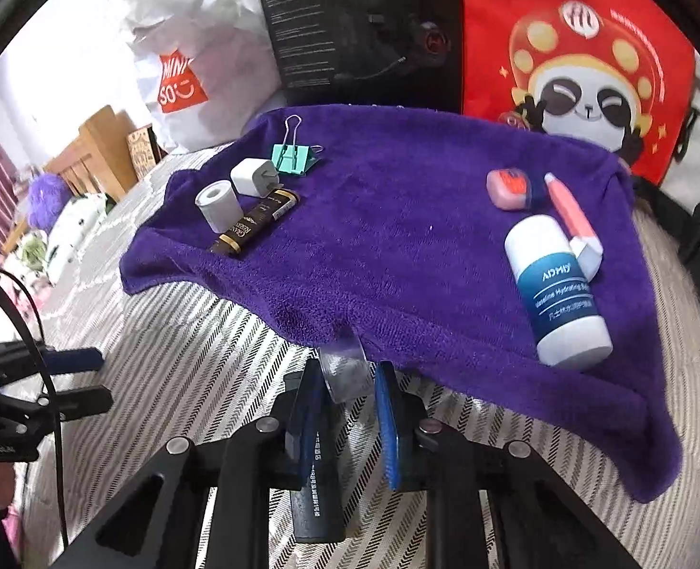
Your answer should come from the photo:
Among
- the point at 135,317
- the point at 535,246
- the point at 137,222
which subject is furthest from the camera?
the point at 137,222

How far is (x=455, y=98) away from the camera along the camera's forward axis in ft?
0.77

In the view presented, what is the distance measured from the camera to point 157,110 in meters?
0.29

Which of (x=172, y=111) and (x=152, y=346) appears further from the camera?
(x=172, y=111)

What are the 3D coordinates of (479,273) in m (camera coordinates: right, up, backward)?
(0.072, 0.007, -0.152)

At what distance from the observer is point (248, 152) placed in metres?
0.25

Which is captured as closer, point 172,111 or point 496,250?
point 496,250

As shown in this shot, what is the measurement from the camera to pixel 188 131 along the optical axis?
31.0 cm

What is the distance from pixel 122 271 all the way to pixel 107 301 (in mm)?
40

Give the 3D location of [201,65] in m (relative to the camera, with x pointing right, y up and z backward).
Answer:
(-0.159, 0.238, -0.222)

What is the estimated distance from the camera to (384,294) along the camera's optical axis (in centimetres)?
15.4

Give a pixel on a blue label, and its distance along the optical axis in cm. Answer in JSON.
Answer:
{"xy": [557, 289], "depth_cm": 10.3}

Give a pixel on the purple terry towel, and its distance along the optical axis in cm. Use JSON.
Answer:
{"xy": [391, 256], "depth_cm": 16.9}

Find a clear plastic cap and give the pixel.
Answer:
(343,371)

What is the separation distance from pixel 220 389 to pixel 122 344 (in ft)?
0.35

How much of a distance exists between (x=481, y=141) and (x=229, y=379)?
0.832ft

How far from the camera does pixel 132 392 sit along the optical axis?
0.471 ft

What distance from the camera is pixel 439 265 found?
15.9 centimetres

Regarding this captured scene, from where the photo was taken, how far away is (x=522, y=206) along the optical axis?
169 mm

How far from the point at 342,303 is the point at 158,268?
153 mm
